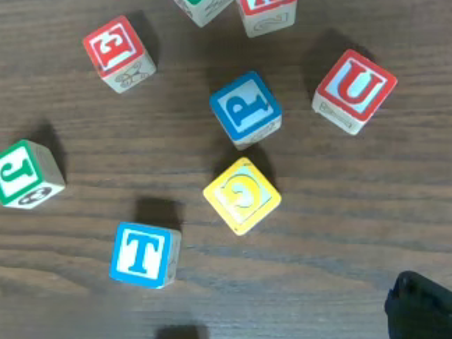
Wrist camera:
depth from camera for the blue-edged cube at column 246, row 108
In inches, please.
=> It's roughly 9.5 inches from the lens.
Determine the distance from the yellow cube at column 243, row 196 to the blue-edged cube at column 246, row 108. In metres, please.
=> ~0.047 metres
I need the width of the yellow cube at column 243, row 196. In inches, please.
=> My estimate is 1.2 inches.
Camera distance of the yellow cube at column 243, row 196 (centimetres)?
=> Somewhere near 23.3 centimetres.
